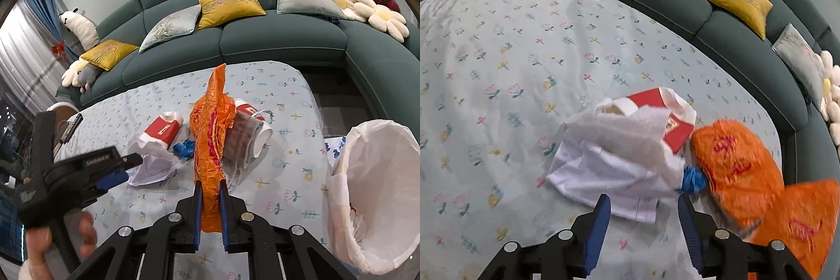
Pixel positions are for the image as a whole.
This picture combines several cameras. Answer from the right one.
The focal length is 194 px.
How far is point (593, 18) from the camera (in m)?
0.266
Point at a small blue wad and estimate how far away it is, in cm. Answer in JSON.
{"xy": [692, 180], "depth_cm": 19.9}
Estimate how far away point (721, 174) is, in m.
0.205
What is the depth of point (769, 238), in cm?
13.4
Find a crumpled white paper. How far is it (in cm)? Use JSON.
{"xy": [611, 175], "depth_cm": 15.2}
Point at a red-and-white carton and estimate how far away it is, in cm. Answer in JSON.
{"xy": [674, 128], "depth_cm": 20.0}
